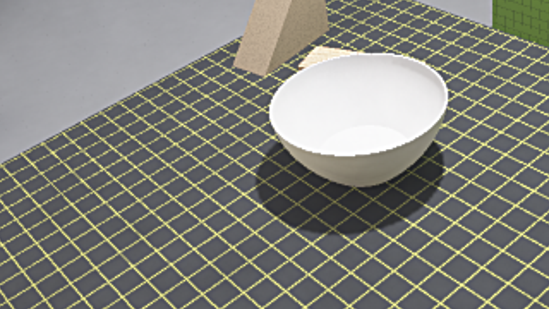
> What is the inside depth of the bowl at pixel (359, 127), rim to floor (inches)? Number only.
2.5
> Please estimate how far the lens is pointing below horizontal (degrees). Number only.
37
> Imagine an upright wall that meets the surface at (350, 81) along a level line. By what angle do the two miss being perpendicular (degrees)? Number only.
65
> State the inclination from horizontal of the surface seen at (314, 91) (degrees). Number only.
66
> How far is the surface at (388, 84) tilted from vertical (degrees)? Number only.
27
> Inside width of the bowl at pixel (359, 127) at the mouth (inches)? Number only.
6.4
